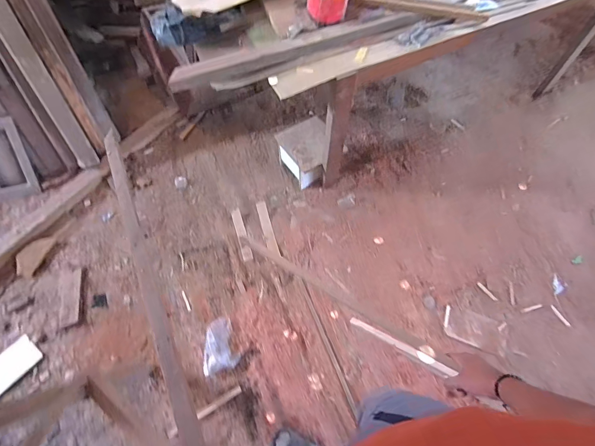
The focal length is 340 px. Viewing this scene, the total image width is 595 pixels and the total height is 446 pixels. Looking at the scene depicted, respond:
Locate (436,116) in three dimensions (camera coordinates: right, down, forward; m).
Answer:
(0.851, -0.652, 2.091)

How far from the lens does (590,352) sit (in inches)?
54.34

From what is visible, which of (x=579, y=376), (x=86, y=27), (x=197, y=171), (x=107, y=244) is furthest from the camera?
(x=86, y=27)

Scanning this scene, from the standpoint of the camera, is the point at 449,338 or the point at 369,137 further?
the point at 369,137

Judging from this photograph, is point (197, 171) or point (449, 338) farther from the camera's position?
point (197, 171)

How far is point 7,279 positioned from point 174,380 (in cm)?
141.7

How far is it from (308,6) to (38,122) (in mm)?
1490

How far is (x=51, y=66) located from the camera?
5.398 ft

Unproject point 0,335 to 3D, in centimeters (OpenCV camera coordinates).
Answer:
(-129.1, 48.9, 147.9)

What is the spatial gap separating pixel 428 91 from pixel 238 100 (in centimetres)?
117.4

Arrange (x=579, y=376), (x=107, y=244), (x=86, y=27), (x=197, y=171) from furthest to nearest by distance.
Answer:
1. (x=86, y=27)
2. (x=197, y=171)
3. (x=107, y=244)
4. (x=579, y=376)

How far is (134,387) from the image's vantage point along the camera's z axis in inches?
53.65

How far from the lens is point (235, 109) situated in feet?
6.782

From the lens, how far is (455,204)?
1.741 m

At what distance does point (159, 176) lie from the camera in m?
1.889

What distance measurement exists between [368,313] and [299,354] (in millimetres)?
346

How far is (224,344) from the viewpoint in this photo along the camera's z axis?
1439 millimetres

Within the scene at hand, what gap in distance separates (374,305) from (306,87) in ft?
3.119

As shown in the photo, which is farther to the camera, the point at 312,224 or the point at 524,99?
the point at 524,99

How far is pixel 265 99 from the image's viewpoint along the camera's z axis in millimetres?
2083

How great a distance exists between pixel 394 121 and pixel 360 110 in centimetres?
22.4

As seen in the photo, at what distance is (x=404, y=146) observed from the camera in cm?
197.8

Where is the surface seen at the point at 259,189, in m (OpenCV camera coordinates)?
(-0.202, -0.176, 1.816)
